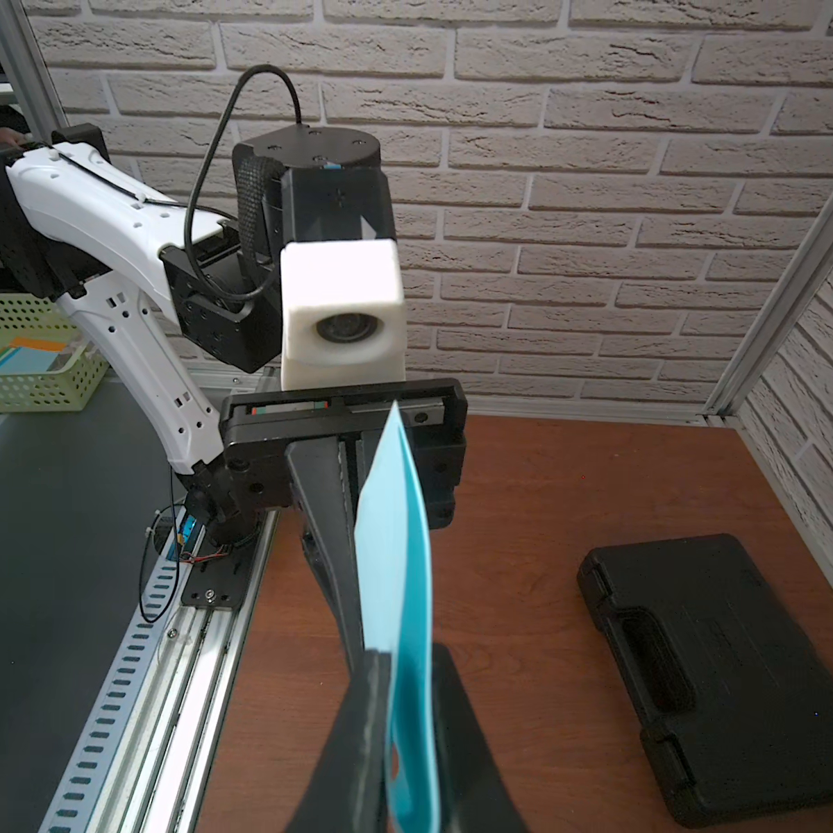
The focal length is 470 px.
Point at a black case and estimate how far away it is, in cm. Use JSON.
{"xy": [756, 738], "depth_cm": 40.9}
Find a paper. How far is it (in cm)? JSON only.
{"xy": [390, 518], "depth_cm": 9.5}
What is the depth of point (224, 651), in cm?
52.1
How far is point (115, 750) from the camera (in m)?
0.454
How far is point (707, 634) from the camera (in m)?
0.470
